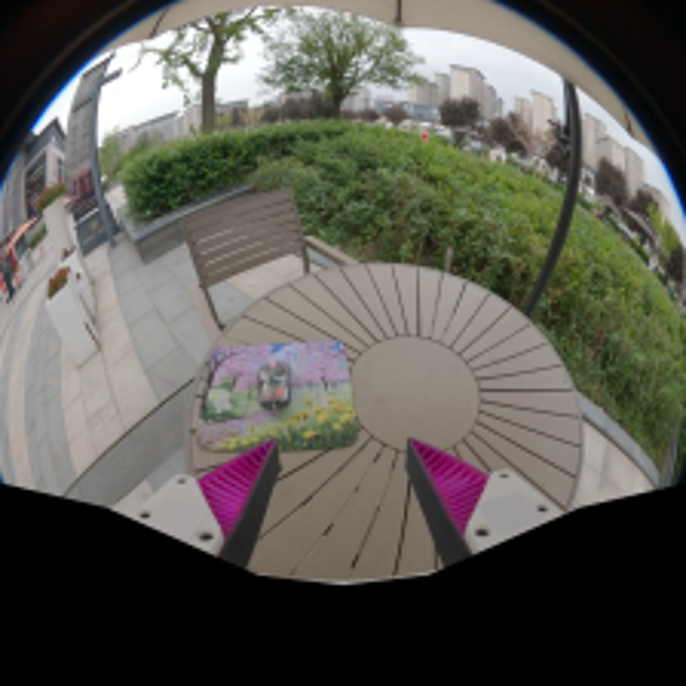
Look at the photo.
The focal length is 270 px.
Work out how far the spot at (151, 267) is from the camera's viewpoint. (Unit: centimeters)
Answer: I'd say 225.2cm.
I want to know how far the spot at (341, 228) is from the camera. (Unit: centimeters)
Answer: Somewhere near 236.4cm.
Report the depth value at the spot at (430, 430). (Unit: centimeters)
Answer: 41.5cm.
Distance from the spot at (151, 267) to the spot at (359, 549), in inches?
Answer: Approximately 120.7in.
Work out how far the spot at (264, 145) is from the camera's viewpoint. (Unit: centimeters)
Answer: About 289.6cm from the camera.
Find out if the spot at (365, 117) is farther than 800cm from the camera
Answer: No.
